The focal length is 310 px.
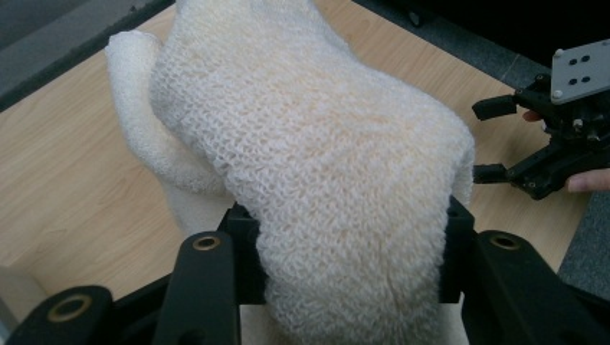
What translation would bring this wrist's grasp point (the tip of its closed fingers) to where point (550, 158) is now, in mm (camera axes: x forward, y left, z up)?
(163, -209, 20)

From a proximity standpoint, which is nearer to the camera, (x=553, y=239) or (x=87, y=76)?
(x=553, y=239)

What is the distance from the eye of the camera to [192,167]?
93mm

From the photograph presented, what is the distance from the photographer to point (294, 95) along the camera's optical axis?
73 millimetres

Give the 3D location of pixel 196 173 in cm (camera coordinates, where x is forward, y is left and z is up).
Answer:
(9.3, 3.3, 0.0)

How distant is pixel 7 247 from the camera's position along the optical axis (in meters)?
0.31

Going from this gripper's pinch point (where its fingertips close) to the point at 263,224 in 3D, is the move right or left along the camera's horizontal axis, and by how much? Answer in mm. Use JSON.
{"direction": "left", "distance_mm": 19}

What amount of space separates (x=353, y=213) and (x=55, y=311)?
0.184 feet

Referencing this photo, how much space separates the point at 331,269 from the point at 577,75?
0.975ft

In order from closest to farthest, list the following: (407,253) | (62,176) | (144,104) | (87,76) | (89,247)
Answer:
(407,253) → (144,104) → (89,247) → (62,176) → (87,76)

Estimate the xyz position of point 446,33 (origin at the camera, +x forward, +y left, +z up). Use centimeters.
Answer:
(121.4, -55.4, 54.5)

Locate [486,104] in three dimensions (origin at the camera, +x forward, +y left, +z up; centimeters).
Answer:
(35.2, -20.6, 7.8)

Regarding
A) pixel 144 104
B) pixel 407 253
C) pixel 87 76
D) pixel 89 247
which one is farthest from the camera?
pixel 87 76

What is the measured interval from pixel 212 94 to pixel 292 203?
3.2cm

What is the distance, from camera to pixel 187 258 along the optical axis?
2.55 inches

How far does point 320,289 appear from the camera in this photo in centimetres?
6.6

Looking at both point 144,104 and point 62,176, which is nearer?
point 144,104

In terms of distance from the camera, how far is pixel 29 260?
302mm

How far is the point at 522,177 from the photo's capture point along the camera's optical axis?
287 mm

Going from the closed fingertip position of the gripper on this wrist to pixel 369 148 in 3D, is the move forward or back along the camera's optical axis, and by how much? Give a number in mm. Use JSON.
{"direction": "back", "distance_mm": 45}

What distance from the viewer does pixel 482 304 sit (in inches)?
2.54

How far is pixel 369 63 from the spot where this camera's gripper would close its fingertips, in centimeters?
35.7

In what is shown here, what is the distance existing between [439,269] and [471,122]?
1.230 feet

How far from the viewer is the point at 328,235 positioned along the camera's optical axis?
65mm

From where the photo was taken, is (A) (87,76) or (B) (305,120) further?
(A) (87,76)

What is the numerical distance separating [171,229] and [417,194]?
1.004ft

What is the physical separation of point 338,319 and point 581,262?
1226 millimetres
